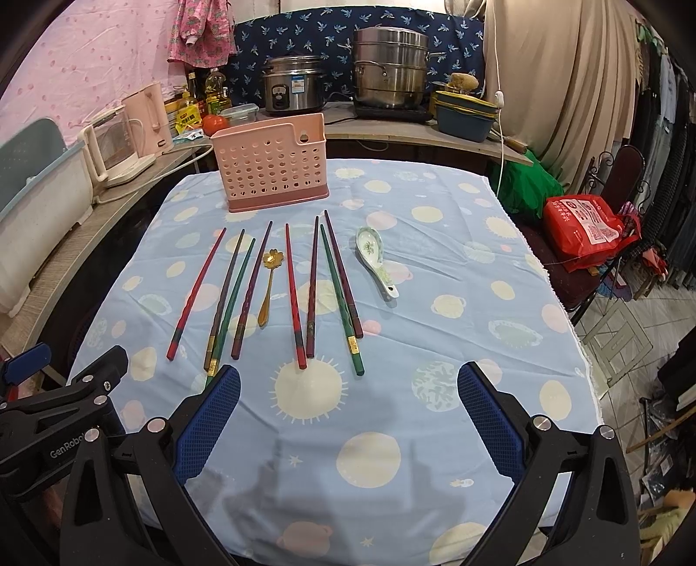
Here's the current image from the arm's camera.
From the lens, pixel x=483, y=487 is about 16.2cm away.
The range from the camera to pixel x=553, y=308 is 28.9cm.
In this photo, of pixel x=179, y=426 and pixel x=325, y=434, the one closer to the camera is pixel x=179, y=426.
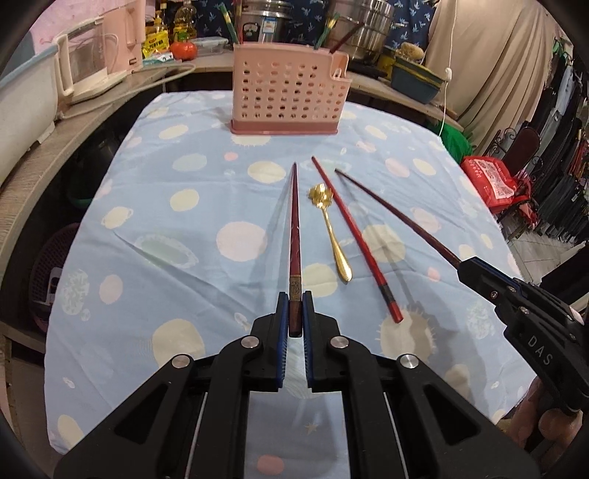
From the lens, pixel x=172, y=125 is about 32.6cm away.
The range from the camera to pixel x=289, y=223 is 23.4cm.
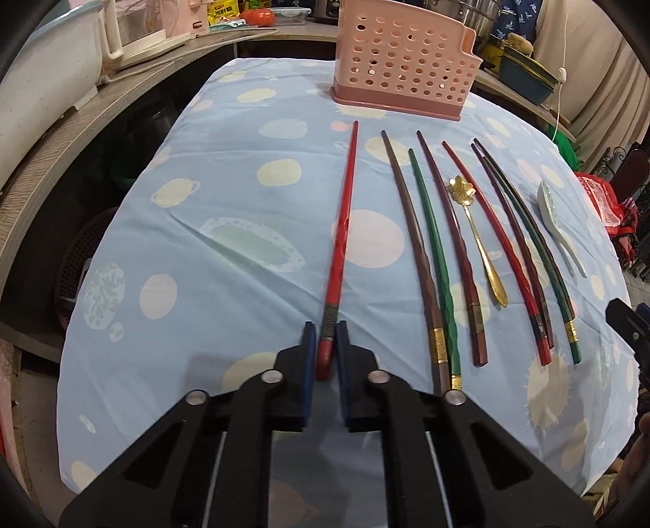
From the lens, pixel x=396, y=393 is about 6.8cm away.
The range from the camera to pixel x=369, y=152 is 20.9cm.
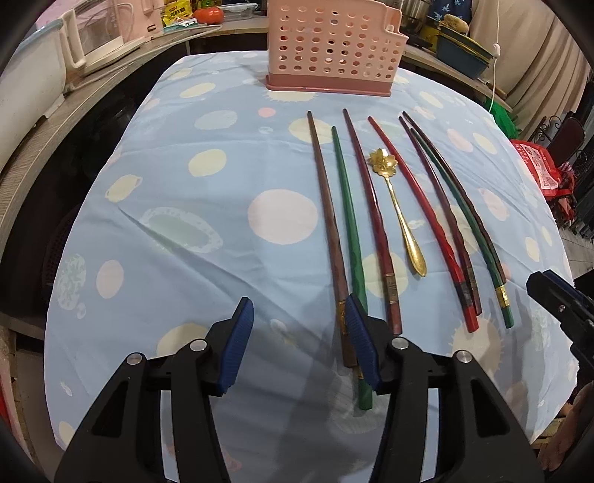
From the lens, pixel x=324, y=177 is about 17.7cm away.
The range from the camera to pixel x=278, y=82 is 24.6cm.
